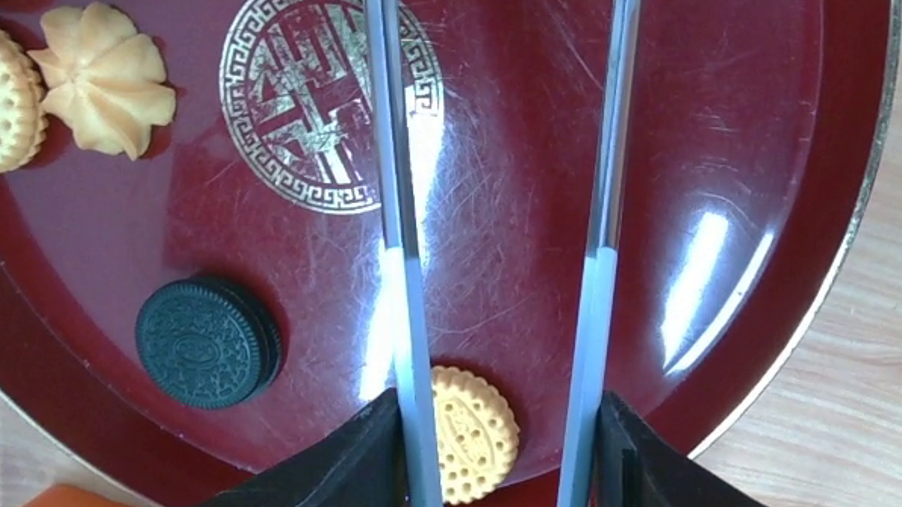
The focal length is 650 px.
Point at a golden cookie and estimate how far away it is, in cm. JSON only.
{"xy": [478, 430], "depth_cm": 20.9}
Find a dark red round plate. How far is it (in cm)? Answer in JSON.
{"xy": [37, 248], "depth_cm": 22.3}
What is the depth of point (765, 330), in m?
0.179
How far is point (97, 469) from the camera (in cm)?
21.9
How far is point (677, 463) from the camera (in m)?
0.098
